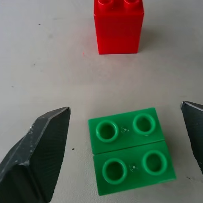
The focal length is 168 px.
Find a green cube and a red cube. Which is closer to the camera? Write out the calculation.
Green cube: at (131, 149), depth ≈ 8.5 cm
Red cube: at (119, 26), depth ≈ 10.8 cm
Depths: 8.5 < 10.8
Closer to the camera: green cube
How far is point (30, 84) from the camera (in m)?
0.12
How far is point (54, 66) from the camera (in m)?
0.13
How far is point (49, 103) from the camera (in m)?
0.12
